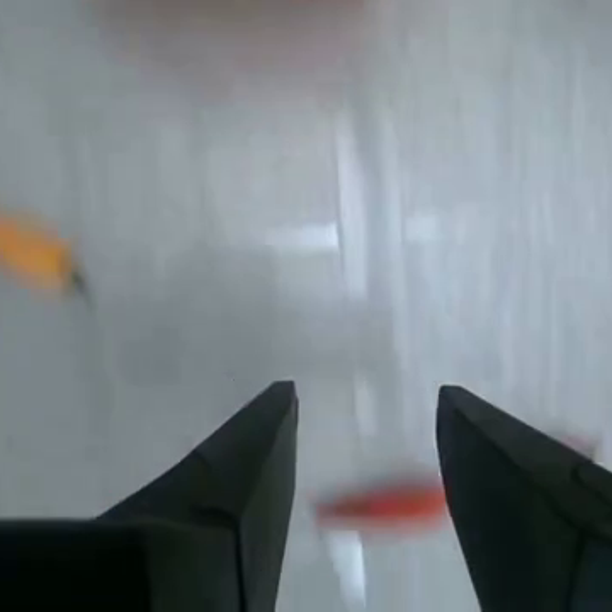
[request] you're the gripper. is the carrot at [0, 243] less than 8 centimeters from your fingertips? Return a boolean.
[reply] False
